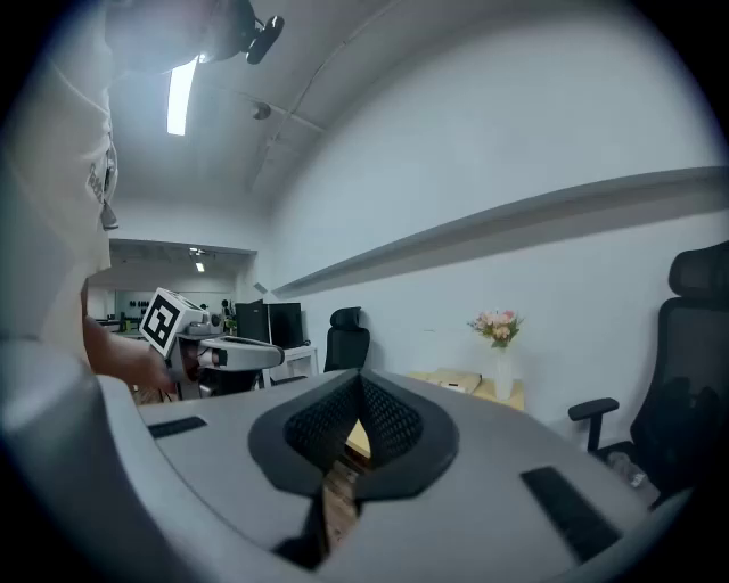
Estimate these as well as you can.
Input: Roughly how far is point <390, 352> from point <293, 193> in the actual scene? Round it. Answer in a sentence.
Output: Point <390, 352> and point <293, 193> sit about 8 feet from each other.
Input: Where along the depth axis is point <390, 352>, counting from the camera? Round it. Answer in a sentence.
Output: By my estimate, point <390, 352> is 4 feet from the camera.
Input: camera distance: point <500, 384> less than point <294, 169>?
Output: yes
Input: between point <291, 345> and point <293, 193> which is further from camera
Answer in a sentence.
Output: Depth comparison of point <291, 345> and point <293, 193>: the farther is point <293, 193>.
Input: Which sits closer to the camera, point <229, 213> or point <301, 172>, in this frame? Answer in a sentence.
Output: Looking at point <229, 213> and point <301, 172>, the camera sits closer to point <301, 172>.
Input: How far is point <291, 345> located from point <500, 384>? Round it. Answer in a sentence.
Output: A string stretched from point <291, 345> to point <500, 384> would measure 6 feet.
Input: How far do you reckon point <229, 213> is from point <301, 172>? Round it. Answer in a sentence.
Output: In the real scene, point <229, 213> and point <301, 172> are separated by 5 feet, point to point.
